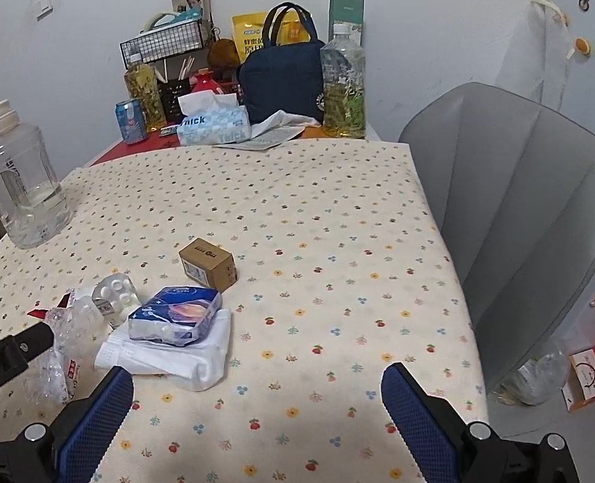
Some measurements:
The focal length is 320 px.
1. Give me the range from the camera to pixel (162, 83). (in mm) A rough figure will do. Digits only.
757
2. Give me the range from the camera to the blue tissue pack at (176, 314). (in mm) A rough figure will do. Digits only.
203
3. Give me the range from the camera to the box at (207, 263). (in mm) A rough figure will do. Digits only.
257
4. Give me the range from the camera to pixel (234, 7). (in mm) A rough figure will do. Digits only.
769
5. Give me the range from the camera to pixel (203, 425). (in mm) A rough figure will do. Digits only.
174
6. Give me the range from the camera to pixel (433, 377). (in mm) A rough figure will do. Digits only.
202
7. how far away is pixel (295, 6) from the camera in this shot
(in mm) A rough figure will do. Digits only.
604
